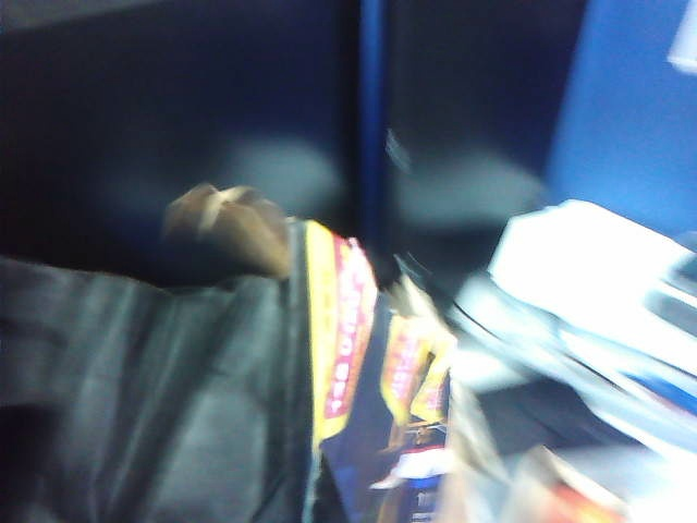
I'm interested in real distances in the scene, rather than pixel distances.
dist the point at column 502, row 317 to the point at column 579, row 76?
Estimated: 0.367 meters.
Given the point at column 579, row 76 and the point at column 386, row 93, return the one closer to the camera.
The point at column 386, row 93, by the look of it.
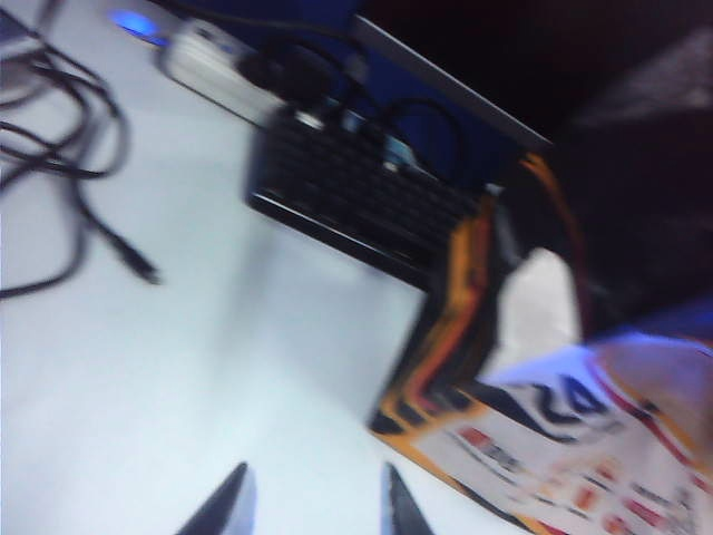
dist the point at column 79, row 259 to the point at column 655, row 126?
Estimated: 0.280 meters.
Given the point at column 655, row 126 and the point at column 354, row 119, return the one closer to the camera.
The point at column 655, row 126, by the look of it.
